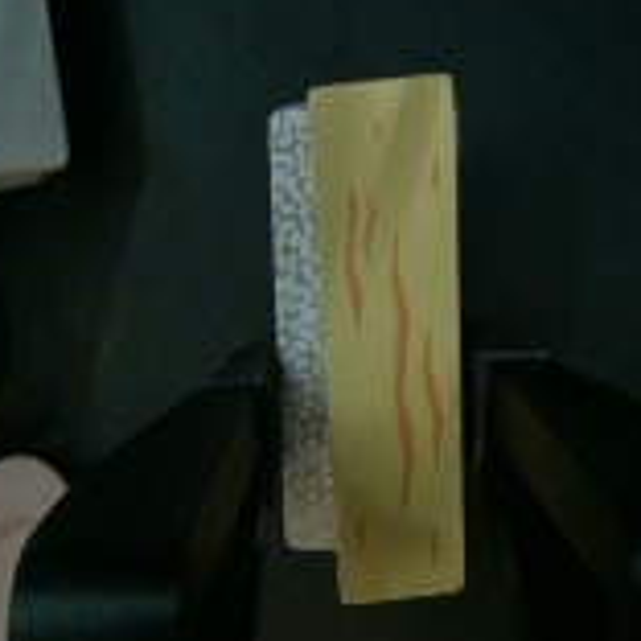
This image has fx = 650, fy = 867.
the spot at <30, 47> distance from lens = 15.5 centimetres
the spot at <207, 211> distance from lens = 18.8 centimetres
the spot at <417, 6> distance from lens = 17.3 centimetres
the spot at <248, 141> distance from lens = 18.4 centimetres
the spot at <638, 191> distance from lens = 17.1 centimetres
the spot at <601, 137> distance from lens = 17.1 centimetres
